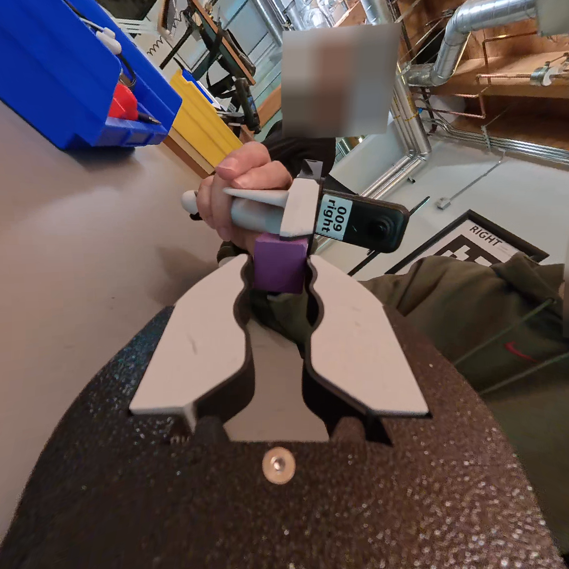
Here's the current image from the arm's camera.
the point at (192, 258) vs the point at (425, 37) nearer	point at (192, 258)
the point at (383, 229) camera depth (millimetres)	245
measured depth of the point at (171, 511) (millimetres)	44
the point at (425, 37) ↔ the point at (192, 64) distance (millimetres)	3276
the point at (192, 64) vs the point at (259, 155) farther	point at (192, 64)
the point at (112, 66) depth value (millimetres)	219
straight-line distance the point at (171, 511) to the point at (112, 66) (millimetres)	306
